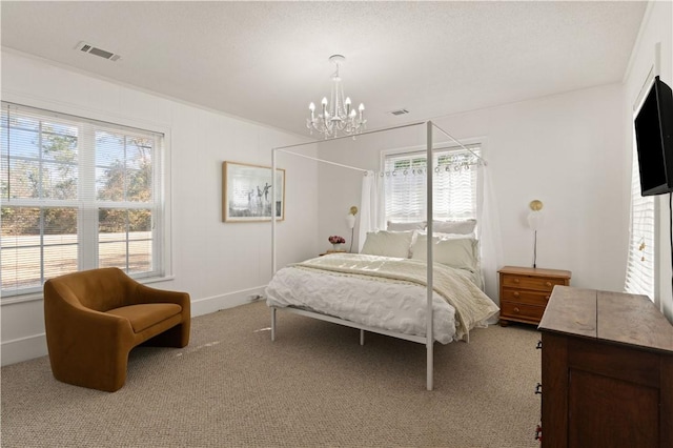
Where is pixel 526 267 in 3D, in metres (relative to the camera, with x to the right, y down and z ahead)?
(2.19, 0.50, 3.86)

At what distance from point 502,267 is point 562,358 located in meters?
2.86

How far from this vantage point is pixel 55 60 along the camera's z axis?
2932 millimetres

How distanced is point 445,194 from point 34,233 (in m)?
4.37

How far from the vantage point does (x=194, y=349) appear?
10.1 feet

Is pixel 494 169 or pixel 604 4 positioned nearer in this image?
pixel 604 4

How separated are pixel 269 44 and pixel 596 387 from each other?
2.82m

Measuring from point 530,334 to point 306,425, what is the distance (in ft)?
8.55

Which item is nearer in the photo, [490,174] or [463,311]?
[463,311]

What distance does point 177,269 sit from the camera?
3.96 meters

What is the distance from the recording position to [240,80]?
3.30m

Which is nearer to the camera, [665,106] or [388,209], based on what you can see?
[665,106]

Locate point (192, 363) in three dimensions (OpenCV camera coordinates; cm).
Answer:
(-120, 116, 280)

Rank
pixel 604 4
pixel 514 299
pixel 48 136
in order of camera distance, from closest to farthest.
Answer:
1. pixel 604 4
2. pixel 48 136
3. pixel 514 299

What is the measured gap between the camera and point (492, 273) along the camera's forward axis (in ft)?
13.0

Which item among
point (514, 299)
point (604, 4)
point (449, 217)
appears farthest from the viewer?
point (449, 217)

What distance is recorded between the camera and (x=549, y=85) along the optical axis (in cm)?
345

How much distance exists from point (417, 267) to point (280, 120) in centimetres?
292

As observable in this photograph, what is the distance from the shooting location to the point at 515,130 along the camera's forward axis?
396 cm

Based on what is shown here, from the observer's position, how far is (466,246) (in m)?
3.62

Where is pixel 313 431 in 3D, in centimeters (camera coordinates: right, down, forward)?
(-13, 119, 192)

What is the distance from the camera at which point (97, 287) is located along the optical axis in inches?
114

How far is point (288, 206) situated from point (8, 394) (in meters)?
3.70
